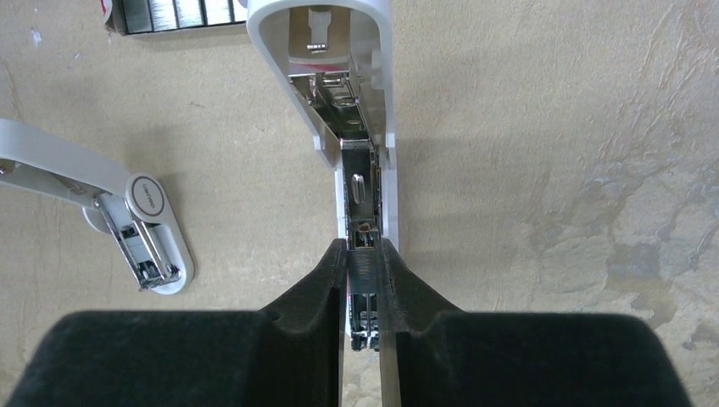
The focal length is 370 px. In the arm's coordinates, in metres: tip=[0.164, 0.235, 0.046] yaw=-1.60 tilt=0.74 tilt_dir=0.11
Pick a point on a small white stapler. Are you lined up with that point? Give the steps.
Small white stapler: at (53, 169)
Spot straight below the gripper: (373, 226)
Gap right in the image ≈ -0.117 m
Gap up in the image ≈ 0.033 m
Image right, in the arm's axes = (cos(yaw), sin(yaw)) = (cos(-1.60), sin(-1.60)) = (-0.029, -1.000)
Image up, in the arm's axes = (-sin(yaw), cos(yaw)) = (1.000, -0.029)
Move = gap right · image right + gap up · image up = -0.117 · (-0.029, -1.000) + 0.033 · (1.000, -0.029) = (0.036, 0.116) m
New position = tip + move = (0.164, 0.235) + (0.036, 0.116) = (0.200, 0.351) m
Distance to move = √(0.036² + 0.116²) = 0.121 m
Lined up (within 0.02 m)? 0.121 ≥ 0.02, so no
